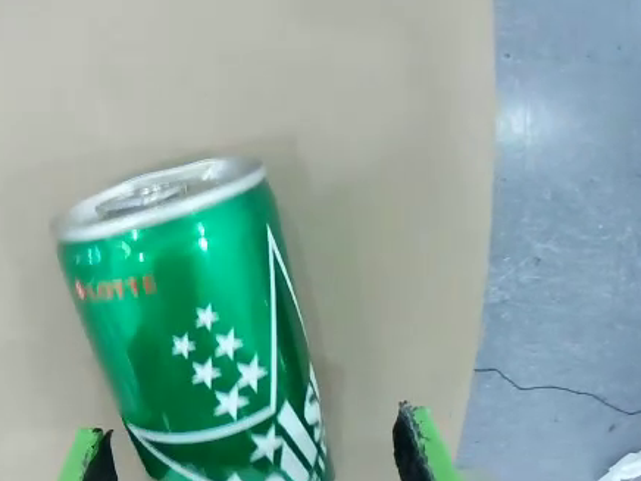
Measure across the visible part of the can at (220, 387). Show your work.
Physical size ≈ 4.8 cm
Opposite edges: (120, 412), (312, 365)
Size in pixels = √((312 − 120)² + (412 − 365)²) = 198 px
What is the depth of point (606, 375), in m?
1.198
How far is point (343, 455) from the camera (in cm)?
19.0
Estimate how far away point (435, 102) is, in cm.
14.2
